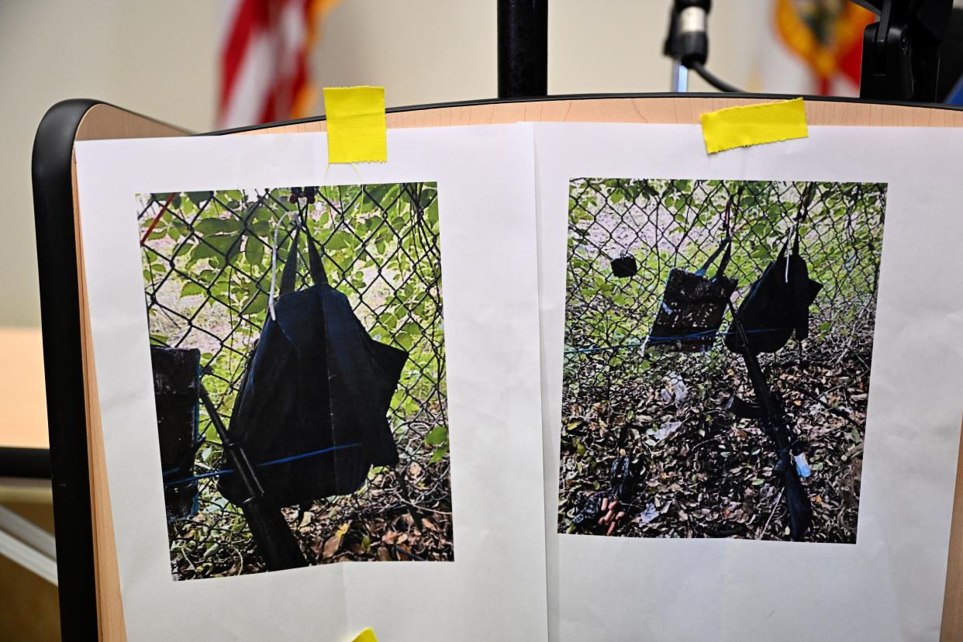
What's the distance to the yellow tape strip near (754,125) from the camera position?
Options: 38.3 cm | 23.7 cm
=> 38.3 cm
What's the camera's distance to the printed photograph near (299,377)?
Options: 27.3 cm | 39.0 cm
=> 39.0 cm
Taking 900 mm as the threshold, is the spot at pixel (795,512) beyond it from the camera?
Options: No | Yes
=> No
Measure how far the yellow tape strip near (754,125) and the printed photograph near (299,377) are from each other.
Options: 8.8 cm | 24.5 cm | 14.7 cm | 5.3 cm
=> 24.5 cm
